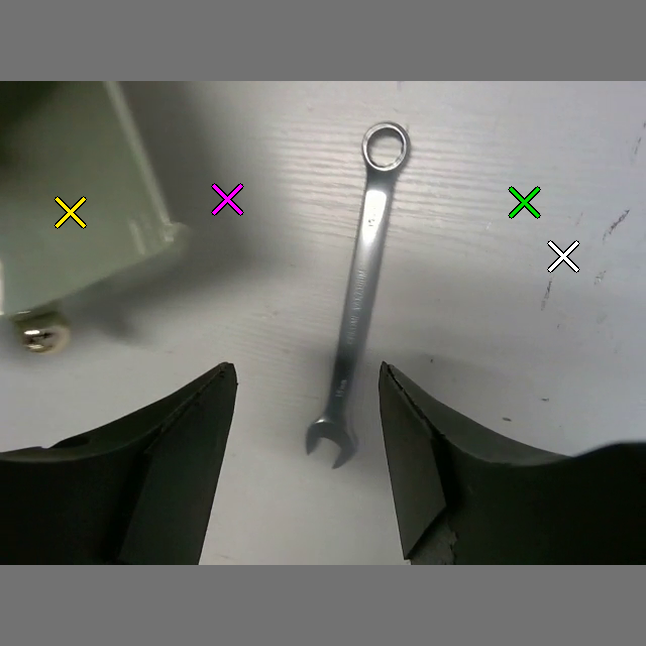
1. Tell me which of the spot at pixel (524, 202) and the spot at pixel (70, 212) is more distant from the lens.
The spot at pixel (70, 212).
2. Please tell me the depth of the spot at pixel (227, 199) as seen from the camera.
21.9 centimeters.
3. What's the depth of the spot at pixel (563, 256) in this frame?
19.0 centimeters.
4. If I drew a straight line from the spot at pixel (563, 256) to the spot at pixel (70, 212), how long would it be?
28.0 centimeters.
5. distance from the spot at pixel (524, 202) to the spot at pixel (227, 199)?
15.4 centimeters.
